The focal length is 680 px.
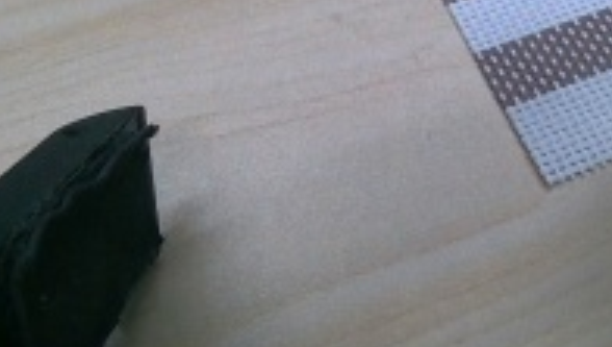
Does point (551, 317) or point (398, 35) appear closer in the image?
point (551, 317)

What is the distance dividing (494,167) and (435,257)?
0.018 metres

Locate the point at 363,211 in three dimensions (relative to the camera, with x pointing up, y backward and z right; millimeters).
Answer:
(-6, -106, 9)

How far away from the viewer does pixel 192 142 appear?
11.3cm

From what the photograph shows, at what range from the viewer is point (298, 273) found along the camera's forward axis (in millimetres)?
103

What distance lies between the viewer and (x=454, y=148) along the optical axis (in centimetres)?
10.9

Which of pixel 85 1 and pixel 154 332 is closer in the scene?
pixel 154 332

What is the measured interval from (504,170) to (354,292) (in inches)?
1.21

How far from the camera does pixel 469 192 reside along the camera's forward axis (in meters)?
0.106

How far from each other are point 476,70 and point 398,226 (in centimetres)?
3.1

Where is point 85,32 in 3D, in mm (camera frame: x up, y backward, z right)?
(25, -123, -39)

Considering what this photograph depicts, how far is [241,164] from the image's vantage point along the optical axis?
0.111 m

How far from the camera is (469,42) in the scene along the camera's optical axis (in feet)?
0.379

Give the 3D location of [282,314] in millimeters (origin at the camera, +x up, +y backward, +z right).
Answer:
(-20, -101, -3)

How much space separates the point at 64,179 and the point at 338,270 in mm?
43

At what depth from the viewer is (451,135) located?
0.109 meters

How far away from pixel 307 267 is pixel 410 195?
0.064 feet

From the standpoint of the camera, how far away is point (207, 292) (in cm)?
10.3

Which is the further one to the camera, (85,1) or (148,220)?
(85,1)

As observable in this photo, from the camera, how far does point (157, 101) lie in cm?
11.6

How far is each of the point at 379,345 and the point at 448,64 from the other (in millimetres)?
48
